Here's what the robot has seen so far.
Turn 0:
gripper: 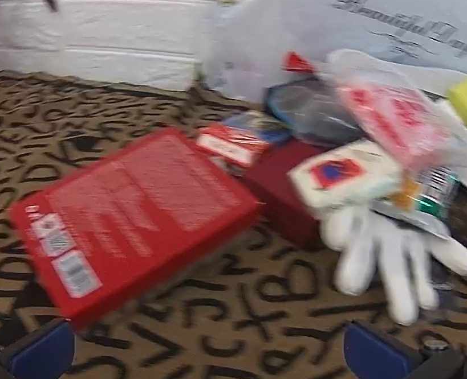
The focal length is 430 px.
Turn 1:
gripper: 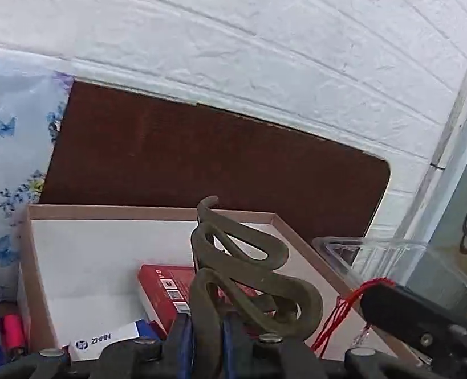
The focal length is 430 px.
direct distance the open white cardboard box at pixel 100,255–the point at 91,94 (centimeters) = 16.5
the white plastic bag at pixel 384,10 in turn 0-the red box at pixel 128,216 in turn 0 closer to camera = red box
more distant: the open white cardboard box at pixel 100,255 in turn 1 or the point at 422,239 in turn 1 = point at 422,239 in turn 1
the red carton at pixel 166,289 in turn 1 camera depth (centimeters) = 42.0
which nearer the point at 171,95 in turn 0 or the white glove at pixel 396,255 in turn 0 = white glove at pixel 396,255 in turn 0
